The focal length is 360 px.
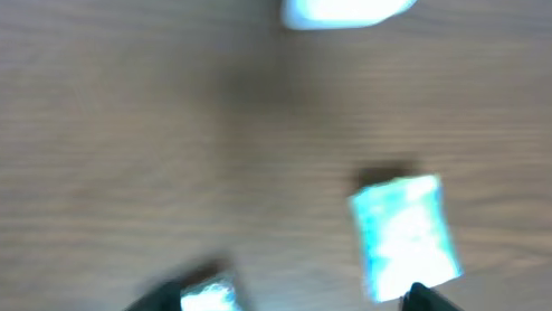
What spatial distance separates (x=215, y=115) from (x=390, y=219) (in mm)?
146

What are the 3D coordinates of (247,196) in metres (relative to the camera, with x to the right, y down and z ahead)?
(-0.020, 0.030, 0.264)

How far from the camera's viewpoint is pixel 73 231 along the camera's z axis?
24.6cm

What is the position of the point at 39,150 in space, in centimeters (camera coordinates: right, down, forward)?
(-16.2, -0.3, 25.4)

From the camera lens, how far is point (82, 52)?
0.891 ft

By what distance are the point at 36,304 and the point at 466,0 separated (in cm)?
40.9

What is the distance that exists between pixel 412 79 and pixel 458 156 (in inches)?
2.86

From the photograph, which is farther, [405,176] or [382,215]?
[405,176]

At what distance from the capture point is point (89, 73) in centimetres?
26.9

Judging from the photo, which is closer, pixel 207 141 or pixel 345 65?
pixel 207 141

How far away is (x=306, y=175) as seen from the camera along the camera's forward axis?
0.27m

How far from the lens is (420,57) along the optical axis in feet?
0.99

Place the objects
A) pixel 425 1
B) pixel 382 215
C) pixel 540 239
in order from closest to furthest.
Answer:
1. pixel 382 215
2. pixel 540 239
3. pixel 425 1

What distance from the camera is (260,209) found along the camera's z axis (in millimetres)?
263

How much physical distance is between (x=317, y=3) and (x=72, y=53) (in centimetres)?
18.1

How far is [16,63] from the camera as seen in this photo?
26.5 centimetres

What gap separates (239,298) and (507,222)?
8.70 inches

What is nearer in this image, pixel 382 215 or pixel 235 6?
pixel 382 215

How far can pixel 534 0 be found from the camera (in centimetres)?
33.0

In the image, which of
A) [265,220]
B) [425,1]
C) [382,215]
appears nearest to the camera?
[382,215]

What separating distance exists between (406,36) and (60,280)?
1.043 feet

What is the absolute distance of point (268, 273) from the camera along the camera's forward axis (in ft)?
0.83

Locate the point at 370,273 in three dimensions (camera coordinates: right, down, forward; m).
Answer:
(0.065, 0.082, 0.244)
